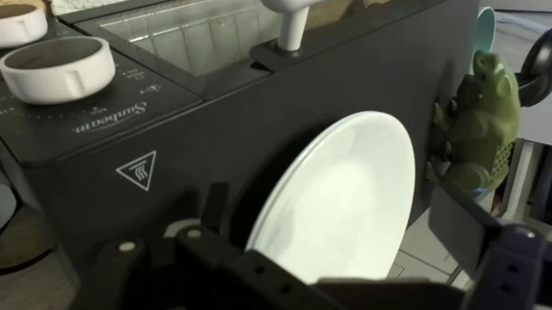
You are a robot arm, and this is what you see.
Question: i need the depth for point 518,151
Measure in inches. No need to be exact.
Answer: around 65 in

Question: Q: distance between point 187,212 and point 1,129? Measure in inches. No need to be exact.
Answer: around 3 in

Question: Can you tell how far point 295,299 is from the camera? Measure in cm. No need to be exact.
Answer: around 8 cm

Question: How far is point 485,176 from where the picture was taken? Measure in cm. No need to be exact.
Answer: around 32 cm

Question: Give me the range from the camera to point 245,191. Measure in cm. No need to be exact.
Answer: around 19 cm

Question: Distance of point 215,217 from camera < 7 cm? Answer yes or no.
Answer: no

